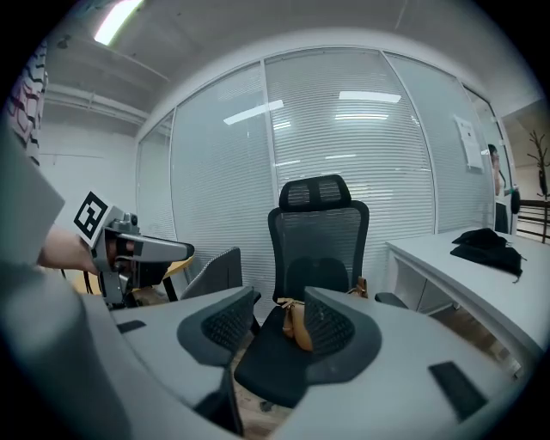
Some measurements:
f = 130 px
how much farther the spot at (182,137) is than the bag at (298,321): 60.1 cm.
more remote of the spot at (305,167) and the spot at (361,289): The spot at (305,167).
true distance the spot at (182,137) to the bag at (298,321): 167.9 cm.
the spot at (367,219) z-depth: 54.9 cm.
